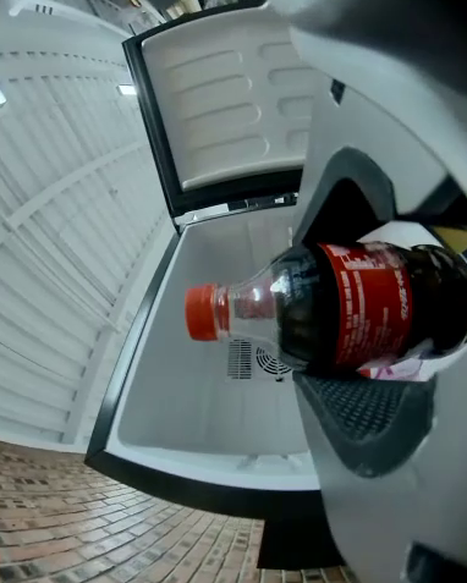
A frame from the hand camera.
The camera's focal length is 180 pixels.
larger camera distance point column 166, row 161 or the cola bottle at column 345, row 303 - Point column 166, row 161.
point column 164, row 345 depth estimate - 20.5 cm.
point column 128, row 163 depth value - 246.3 cm.
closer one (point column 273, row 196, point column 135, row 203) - Point column 273, row 196.
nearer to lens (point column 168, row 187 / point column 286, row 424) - Point column 286, row 424.
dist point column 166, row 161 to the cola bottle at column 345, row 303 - 35.9 cm.
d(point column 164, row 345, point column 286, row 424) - 23.9 cm.
